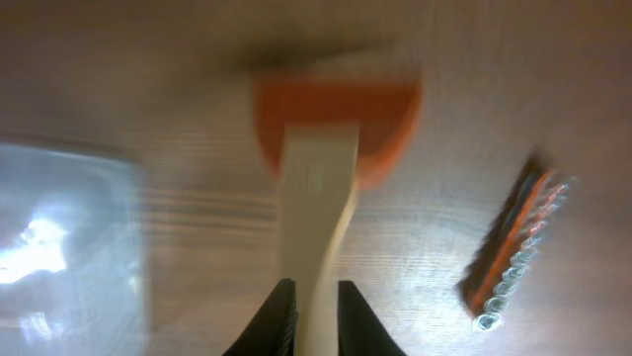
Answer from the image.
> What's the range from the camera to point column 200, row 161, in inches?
9
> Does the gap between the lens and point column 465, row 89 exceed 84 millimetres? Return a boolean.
True
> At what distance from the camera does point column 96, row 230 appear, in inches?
10
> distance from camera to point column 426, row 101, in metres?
0.21
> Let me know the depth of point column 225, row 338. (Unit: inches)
11
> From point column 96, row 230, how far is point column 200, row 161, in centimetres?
10
